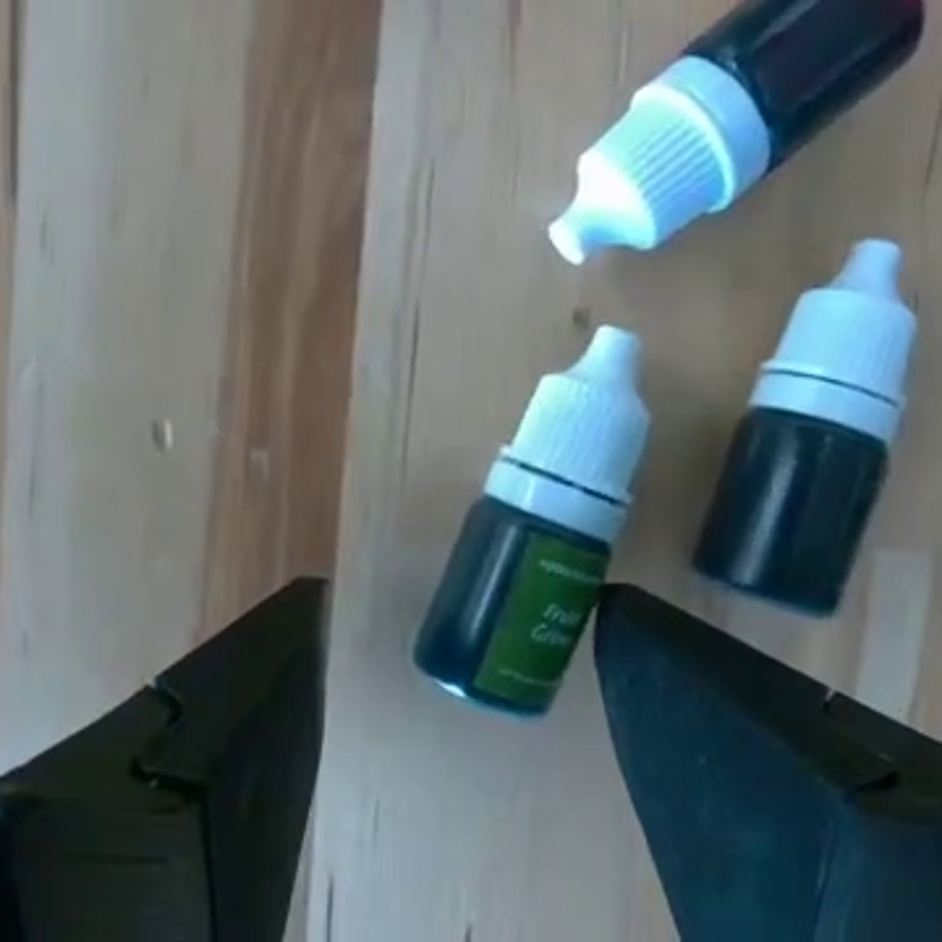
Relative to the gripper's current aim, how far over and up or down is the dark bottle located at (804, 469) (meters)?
right: 0.038 and up: 0.022
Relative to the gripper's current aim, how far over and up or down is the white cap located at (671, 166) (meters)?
right: 0.021 and up: 0.056
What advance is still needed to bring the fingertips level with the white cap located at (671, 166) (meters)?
0.009
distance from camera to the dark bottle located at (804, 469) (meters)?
0.101
